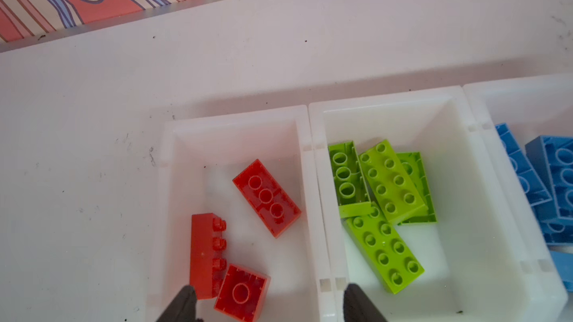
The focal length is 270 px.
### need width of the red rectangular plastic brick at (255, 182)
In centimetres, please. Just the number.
3.1

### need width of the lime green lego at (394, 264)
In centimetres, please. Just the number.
3.3

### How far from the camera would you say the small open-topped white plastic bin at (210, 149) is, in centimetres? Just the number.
25.2

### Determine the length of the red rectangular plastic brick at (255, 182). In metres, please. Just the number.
0.064

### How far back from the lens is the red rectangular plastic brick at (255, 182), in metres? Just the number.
0.255

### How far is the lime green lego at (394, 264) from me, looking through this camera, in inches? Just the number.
8.7

